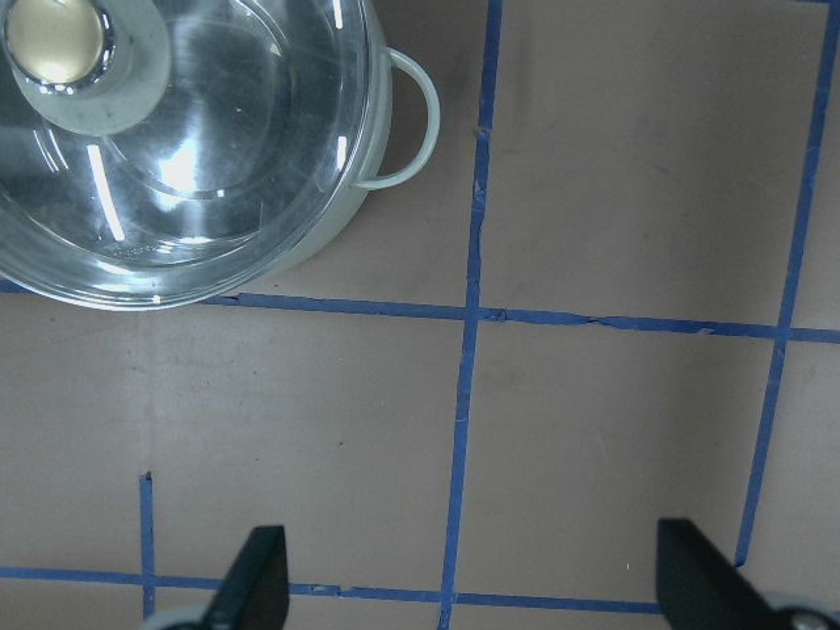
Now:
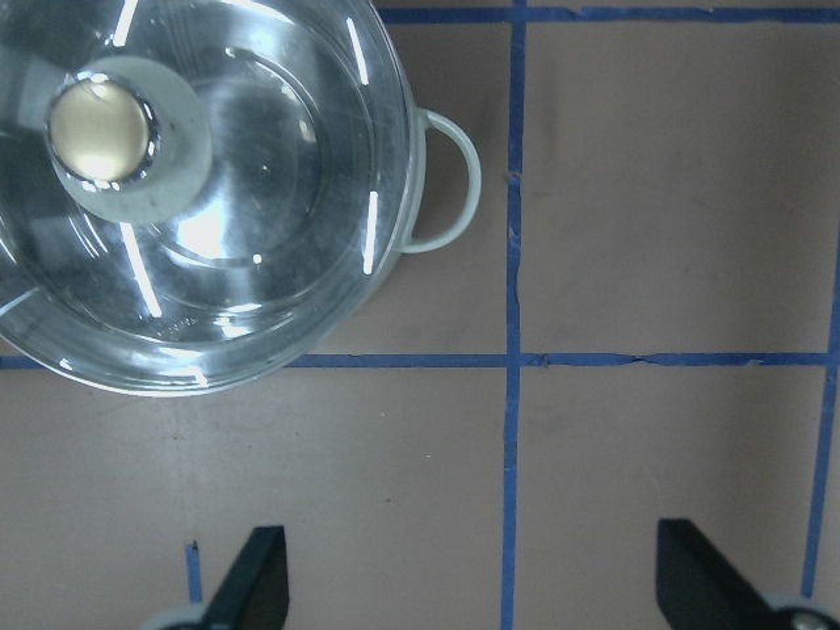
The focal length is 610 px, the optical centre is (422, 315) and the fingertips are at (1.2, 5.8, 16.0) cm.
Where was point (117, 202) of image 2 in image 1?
[73, 109]
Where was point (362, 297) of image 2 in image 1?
[315, 227]
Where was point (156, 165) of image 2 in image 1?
[110, 73]
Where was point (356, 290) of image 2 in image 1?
[309, 219]
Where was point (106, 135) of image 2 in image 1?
[63, 40]
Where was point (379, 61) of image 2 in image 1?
out of view
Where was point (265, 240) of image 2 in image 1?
[230, 176]
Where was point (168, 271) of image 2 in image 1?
[129, 193]
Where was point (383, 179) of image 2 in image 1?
[343, 113]
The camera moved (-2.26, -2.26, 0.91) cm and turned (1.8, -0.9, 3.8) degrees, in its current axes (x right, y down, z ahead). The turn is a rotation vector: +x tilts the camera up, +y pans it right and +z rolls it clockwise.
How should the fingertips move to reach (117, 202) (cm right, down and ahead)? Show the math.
Same point in image 1: (73, 109)
Lens distortion: small
With the camera's turn undone = (73, 109) rotated by (-1.8, 0.9, -3.8) degrees = (77, 155)
Disparity in y = 155 − 202 = -47 px
Pixels from centre = 155 − 315 = -160 px
Depth = (focal length × move down − pixels from centre × move ahead) / disparity = (610 × (-2.26) − (-160) × 0.91) / (-47) = (-1378.6 − (-145.6)) / (-47) = -1233 / (-47) = 26.2 cm
Right of the camera = (x − centre x) × depth / focal length = (117 − 422) × 26.2 / 610 = -13.1 cm
Down from the camera = (y − centre y) × depth / focal length = (202 − 315) × 26.2 / 610 = -4.9 cm
Offset = (right, down, depth) − fingertips = (-13.1, -4.9, 26.2) − (1.2, 5.8, 16.0) = (-14.3, -10.7, 10.2) cm
Would the fingertips close on that exact spot? no
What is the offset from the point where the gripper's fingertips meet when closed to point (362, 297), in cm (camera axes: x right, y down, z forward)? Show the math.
Same point in image 1: (315, 227)
Lens distortion: small
With the camera's turn undone = (315, 227) rotated by (-1.8, 0.9, -3.8) degrees = (320, 254)
Disparity in y = 254 − 297 = -43 px
Pixels from centre = 254 − 315 = -61 px
Depth = (focal length × move down − pixels from centre × move ahead) / disparity = (610 × (-2.26) − (-61) × 0.91) / (-43) = (-1378.6 − (-55.51)) / (-43) = -1323.09 / (-43) = 30.8 cm
Right of the camera = (x − centre x) × depth / focal length = (362 − 422) × 30.8 / 610 = -3.0 cm
Down from the camera = (y − centre y) × depth / focal length = (297 − 315) × 30.8 / 610 = -0.9 cm
Offset = (right, down, depth) − fingertips = (-3.0, -0.9, 30.8) − (1.2, 5.8, 16.0) = (-4.2, -6.7, 14.8) cm
Would the fingertips close on that exact spot? no
